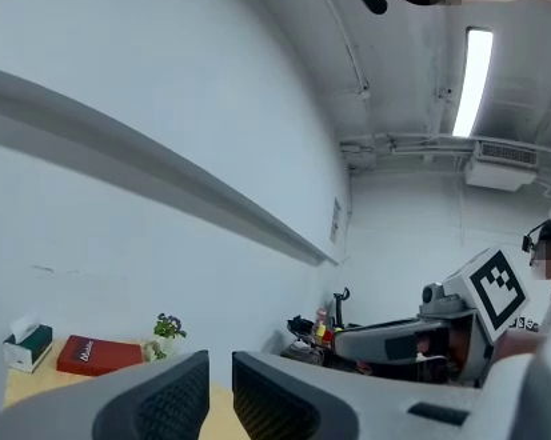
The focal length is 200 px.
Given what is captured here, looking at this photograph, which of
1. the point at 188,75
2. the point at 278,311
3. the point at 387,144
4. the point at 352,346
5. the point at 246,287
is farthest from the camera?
the point at 387,144

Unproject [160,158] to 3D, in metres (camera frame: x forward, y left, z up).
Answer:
(0.668, 0.411, 0.249)

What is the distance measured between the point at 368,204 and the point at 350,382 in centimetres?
366.4

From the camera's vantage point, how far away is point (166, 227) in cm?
75.0

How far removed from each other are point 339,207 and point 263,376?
2966 mm

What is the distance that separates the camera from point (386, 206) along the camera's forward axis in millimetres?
3251

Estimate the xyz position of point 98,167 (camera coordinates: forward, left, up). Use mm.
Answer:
(509, 573, 208)

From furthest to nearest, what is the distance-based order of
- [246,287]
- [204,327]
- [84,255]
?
1. [246,287]
2. [204,327]
3. [84,255]

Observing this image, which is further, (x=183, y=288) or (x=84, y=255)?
(x=183, y=288)

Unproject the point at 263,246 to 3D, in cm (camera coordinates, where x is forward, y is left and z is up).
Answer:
(142.2, 8.1, -18.2)

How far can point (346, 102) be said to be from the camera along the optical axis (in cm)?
222.1

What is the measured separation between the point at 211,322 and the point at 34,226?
94.7cm

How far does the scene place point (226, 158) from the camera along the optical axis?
0.86 meters

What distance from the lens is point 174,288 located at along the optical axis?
0.78 m

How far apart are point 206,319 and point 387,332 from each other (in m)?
1.01

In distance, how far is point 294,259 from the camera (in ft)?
6.23

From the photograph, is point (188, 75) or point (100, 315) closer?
point (100, 315)

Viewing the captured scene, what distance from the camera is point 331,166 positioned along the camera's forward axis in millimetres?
2496

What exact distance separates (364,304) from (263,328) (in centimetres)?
209.5

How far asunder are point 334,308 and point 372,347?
3.33m

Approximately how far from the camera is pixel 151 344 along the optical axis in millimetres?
496

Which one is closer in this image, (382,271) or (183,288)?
(183,288)

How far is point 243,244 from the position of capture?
3.998 ft
